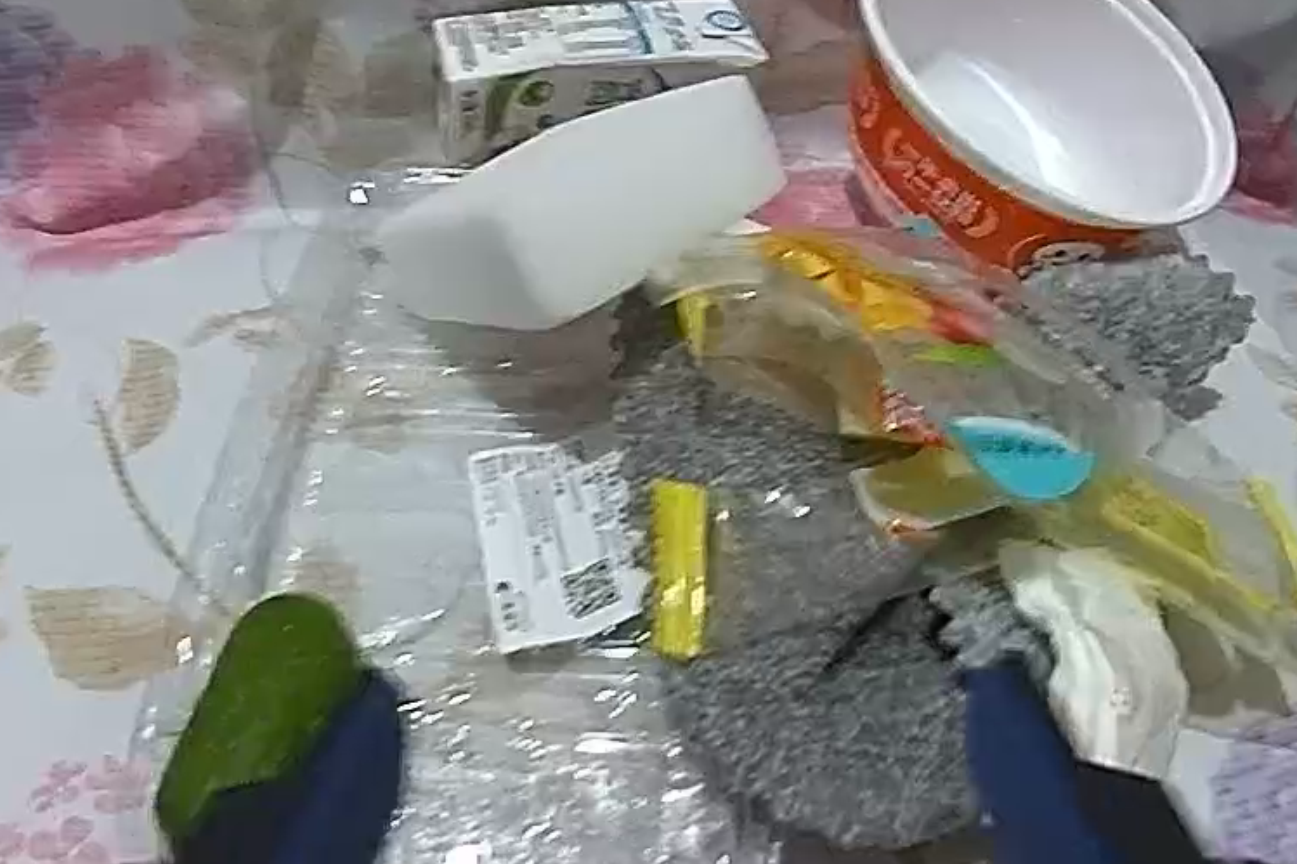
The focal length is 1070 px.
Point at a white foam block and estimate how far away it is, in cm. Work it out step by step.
Pixel: (583, 224)
Edge pixels: (540, 132), (621, 299)
Size in the image = √((621 − 540)² + (299 − 132)²) = 186 px
True size ≈ 4.0 cm
Depth = focal length × true size / size in the image = 1070 × 4.0 / 186 = 23.0 cm
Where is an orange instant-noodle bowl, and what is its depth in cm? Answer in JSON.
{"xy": [1036, 120], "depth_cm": 41.1}
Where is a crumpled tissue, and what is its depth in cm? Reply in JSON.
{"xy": [1105, 642], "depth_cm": 18.2}
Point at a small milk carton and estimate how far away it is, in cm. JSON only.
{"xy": [583, 59], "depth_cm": 33.1}
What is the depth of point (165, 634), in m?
0.239
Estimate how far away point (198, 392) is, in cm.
29.5
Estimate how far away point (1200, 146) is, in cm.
34.4
